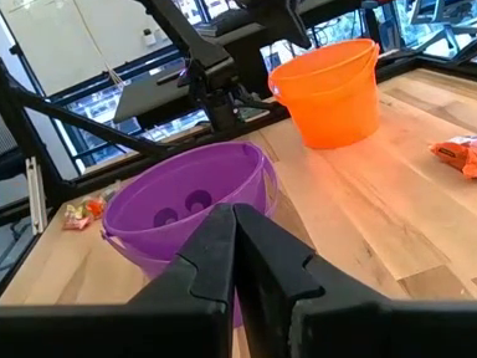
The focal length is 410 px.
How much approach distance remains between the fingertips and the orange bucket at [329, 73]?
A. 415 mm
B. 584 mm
A.
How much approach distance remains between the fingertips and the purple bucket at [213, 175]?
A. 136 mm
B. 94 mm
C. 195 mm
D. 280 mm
D.
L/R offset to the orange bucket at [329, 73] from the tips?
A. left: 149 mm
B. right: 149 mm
B.
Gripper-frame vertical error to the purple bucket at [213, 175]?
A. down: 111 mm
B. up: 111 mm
A.
